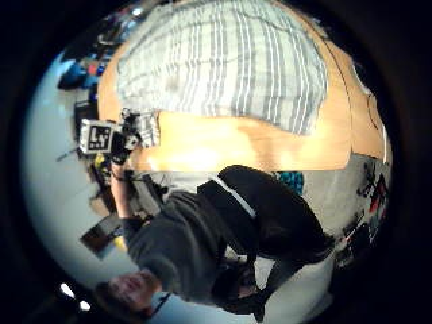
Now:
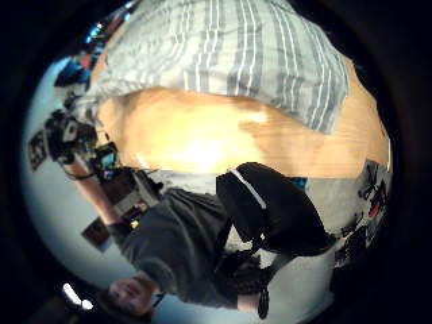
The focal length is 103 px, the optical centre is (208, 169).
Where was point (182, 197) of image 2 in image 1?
[187, 199]
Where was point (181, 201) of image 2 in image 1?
[186, 203]
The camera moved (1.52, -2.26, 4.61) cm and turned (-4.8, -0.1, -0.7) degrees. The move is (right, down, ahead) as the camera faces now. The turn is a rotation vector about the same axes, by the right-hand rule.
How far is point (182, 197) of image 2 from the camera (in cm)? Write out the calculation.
Match in image 1: (187, 199)
Lens distortion: small
Corrected for the turn = (187, 199) rotated by (4.8, 0.1, 0.7) degrees = (187, 190)
Shift in y = 190 - 197 = -7 px, too small to triangulate
Depth by eye ~ 43.3 cm
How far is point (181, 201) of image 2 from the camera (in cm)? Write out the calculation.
Match in image 1: (186, 203)
Lens distortion: small
Corrected for the turn = (186, 203) rotated by (4.8, 0.1, 0.7) degrees = (186, 193)
Shift in y = 193 - 201 = -8 px, too small to triangulate
Depth by eye ~ 41.6 cm
